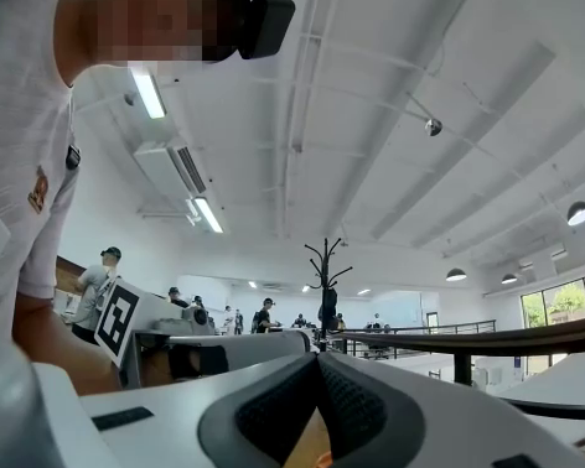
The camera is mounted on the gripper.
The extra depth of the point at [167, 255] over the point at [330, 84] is 2.54 m.
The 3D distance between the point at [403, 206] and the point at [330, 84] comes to 3.41 m.
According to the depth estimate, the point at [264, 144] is 3.14 m from the camera.
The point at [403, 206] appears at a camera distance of 4.37 m.
